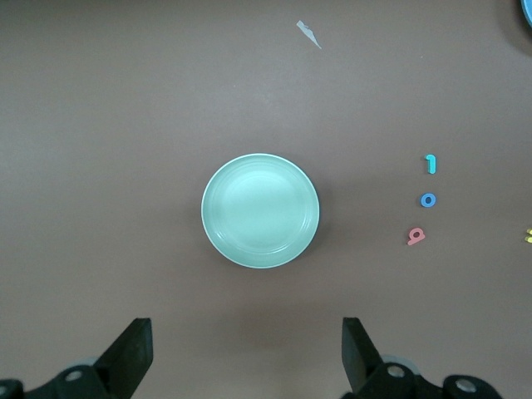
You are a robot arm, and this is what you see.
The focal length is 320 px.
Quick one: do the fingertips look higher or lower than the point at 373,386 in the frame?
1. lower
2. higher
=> 2.
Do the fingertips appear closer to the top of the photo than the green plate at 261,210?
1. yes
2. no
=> 2.
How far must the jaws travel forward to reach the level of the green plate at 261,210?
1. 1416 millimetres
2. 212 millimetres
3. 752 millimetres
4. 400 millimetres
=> 4.
